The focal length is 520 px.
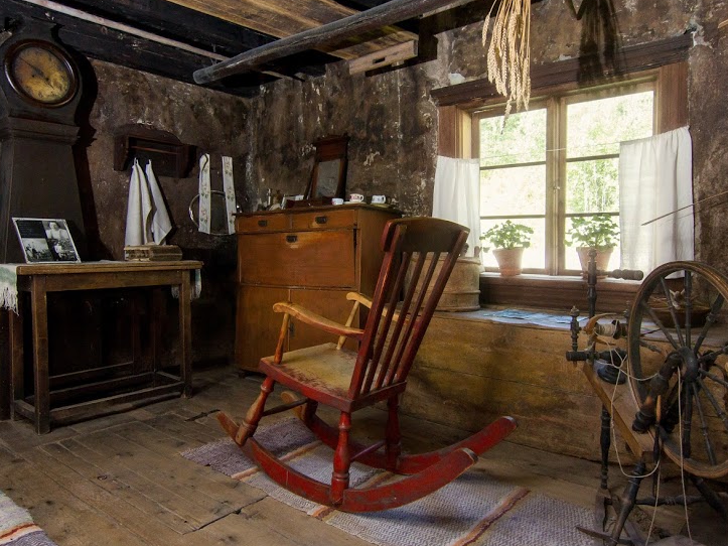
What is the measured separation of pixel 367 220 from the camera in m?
3.46

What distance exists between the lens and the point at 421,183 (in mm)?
3747

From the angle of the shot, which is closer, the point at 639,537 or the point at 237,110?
the point at 639,537

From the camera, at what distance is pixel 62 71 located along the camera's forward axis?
352 centimetres

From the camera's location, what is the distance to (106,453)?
104 inches

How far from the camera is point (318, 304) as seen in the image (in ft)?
11.8

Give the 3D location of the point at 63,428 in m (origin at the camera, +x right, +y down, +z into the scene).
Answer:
(-1.73, 0.90, 3.03)

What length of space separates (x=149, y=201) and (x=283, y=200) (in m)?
1.04

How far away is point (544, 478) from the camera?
93.1 inches

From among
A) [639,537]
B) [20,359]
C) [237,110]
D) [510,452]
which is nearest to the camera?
[639,537]

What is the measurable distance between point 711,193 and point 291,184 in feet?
10.2

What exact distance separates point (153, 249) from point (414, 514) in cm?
247

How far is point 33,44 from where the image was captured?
11.1ft

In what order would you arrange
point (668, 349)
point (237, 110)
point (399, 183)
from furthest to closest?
point (237, 110) → point (399, 183) → point (668, 349)

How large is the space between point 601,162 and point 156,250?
115 inches

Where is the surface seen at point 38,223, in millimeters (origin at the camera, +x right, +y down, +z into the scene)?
(-2092, -322, 3364)

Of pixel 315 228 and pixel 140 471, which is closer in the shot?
pixel 140 471

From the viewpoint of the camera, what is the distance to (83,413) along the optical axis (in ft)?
10.3

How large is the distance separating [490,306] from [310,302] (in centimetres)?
123

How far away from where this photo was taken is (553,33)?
3.12 meters

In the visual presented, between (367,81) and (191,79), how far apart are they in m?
1.53

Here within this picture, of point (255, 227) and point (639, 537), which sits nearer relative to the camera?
point (639, 537)

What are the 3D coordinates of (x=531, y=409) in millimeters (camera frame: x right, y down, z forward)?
(855, 697, 2671)
